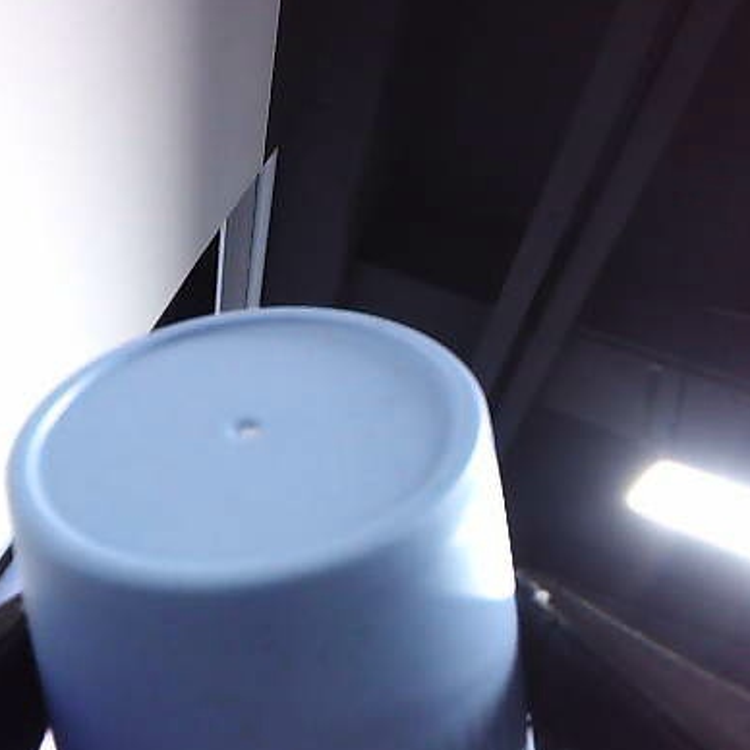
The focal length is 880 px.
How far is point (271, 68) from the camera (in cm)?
209.0
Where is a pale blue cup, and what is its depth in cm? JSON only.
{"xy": [252, 462], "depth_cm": 9.6}
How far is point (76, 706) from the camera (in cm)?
9.6
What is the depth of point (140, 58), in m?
1.342
